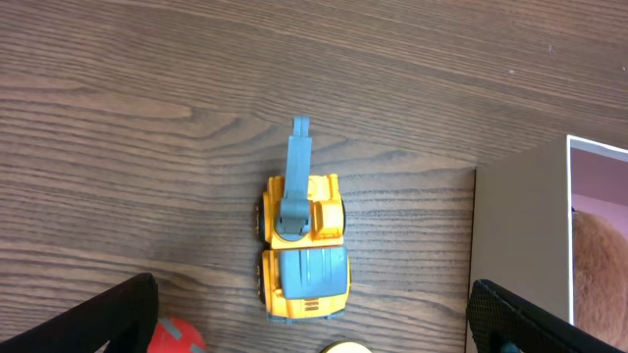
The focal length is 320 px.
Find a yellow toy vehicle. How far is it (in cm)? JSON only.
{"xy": [304, 271], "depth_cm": 18.3}
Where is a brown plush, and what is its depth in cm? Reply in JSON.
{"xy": [601, 244], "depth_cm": 20.9}
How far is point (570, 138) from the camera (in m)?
0.208
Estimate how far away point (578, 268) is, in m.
0.205
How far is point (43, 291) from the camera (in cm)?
21.5
